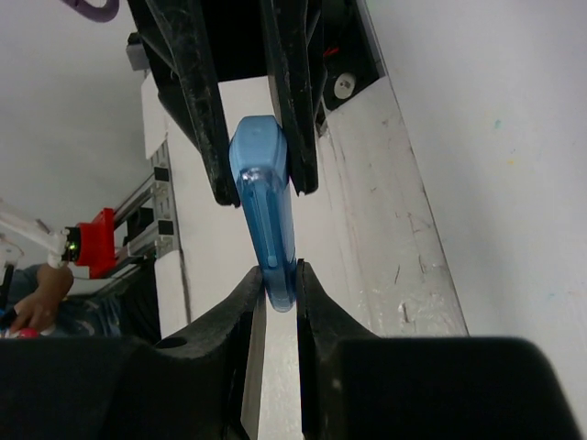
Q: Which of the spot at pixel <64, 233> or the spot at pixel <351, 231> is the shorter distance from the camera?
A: spot at pixel <351, 231>
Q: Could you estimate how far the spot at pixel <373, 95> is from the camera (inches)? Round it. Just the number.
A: 15
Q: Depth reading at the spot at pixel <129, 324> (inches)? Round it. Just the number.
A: 36
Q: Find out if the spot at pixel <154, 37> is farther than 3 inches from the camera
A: yes
